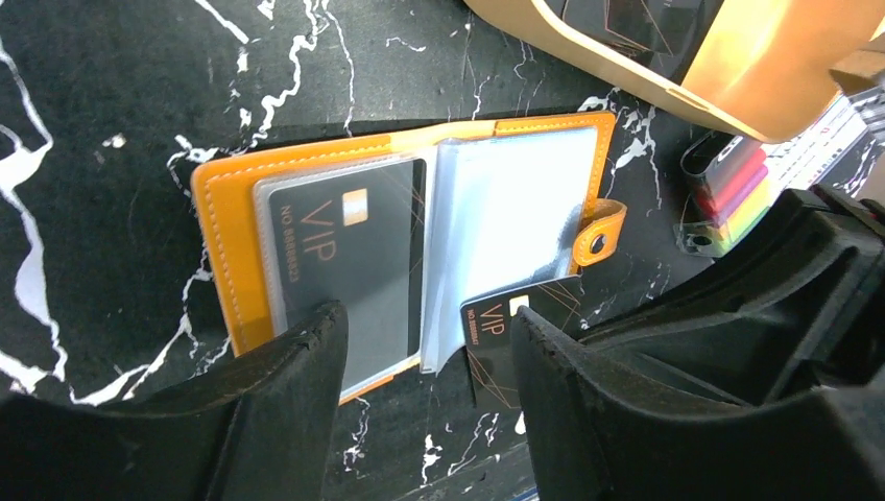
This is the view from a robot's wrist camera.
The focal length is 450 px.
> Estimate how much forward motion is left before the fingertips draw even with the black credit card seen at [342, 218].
about 1.5 cm
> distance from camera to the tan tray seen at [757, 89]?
about 20.1 cm
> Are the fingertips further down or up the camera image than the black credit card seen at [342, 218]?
down
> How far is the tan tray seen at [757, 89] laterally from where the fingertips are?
14.8 cm right
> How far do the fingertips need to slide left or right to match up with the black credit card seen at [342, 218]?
2.6 cm left
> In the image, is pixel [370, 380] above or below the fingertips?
below
